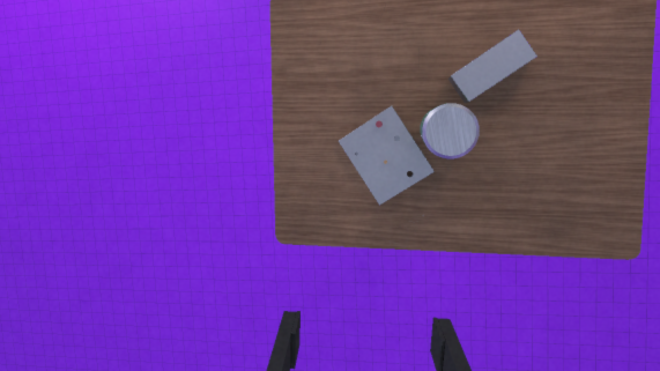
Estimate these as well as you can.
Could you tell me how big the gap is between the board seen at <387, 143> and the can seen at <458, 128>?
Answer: Around 1.1cm.
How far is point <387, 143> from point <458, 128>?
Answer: Around 14.4cm.
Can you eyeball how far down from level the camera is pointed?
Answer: Around 75°.
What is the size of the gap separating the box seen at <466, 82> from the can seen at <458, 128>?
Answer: Around 1.5cm.
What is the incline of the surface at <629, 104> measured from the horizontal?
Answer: Around 0°.
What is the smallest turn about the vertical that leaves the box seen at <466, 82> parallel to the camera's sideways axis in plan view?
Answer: Around 35°.
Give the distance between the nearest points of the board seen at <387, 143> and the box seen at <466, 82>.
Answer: Around 8.9cm.
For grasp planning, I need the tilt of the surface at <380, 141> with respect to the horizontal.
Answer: Around 0°.
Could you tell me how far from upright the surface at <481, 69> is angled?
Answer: Around 90°.
